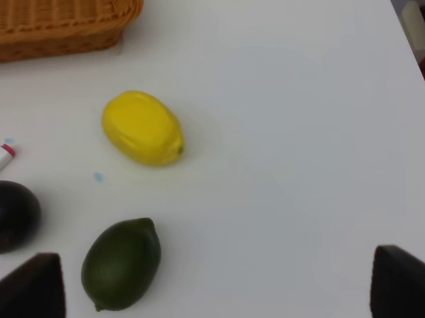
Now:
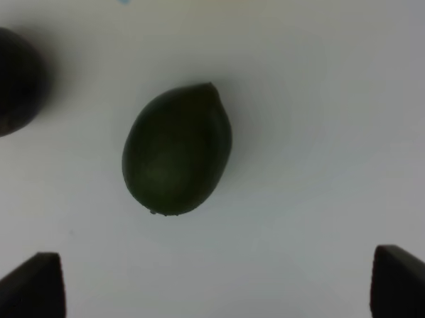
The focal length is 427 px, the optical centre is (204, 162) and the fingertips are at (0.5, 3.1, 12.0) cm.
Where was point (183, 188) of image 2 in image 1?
[123, 282]
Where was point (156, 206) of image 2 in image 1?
[102, 299]
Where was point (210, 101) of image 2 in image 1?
[147, 224]
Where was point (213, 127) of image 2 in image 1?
[147, 237]
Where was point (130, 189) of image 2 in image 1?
[83, 288]
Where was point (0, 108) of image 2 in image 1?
[8, 222]
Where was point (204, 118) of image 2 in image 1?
[141, 230]
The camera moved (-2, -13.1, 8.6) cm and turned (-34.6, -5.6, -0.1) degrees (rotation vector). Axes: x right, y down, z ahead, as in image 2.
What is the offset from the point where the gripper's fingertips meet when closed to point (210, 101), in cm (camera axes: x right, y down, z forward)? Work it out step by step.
In image 1: (147, 224)
Lens distortion: small
With the camera's turn undone = (147, 224) rotated by (34.6, 5.6, 0.1) degrees = (187, -49)
Parallax in y = -49 − 101 = -150 px
Pixels from centre = -49 − 162 = -211 px
Depth = (focal length × move down − pixels from centre × move ahead) / parallax = (427 × (-13.1) − (-211) × 8.6) / (-150) = (-5593.7 − (-1814.6)) / (-150) = -3779.1 / (-150) = 25.2 cm
Right of the camera = (x − centre x) × depth / focal length = (210 − 204) × 25.2 / 427 = 0.4 cm
Down from the camera = (y − centre y) × depth / focal length = (101 − 162) × 25.2 / 427 = -3.6 cm
From the fingertips = (right, down, depth) − fingertips = (0.4, -3.6, 25.2) − (0.5, 3.1, 12.0) = (-0.1, -6.7, 13.2) cm
Is that point where the fingertips would close? no
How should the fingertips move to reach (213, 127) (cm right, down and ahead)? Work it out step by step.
In image 1: (147, 237)
Lens distortion: small
With the camera's turn undone = (147, 237) rotated by (34.6, 5.6, 0.1) degrees = (188, -34)
Parallax in y = -34 − 127 = -161 px
Pixels from centre = -34 − 162 = -196 px
Depth = (focal length × move down − pixels from centre × move ahead) / parallax = (427 × (-13.1) − (-196) × 8.6) / (-161) = (-5593.7 − (-1685.6)) / (-161) = -3908.1 / (-161) = 24.3 cm
Right of the camera = (x − centre x) × depth / focal length = (213 − 204) × 24.3 / 427 = 0.5 cm
Down from the camera = (y − centre y) × depth / focal length = (127 − 162) × 24.3 / 427 = -2.0 cm
From the fingertips = (right, down, depth) − fingertips = (0.5, -2.0, 24.3) − (0.5, 3.1, 12.0) = (0.0, -5.1, 12.3) cm
Is that point where the fingertips would close? no
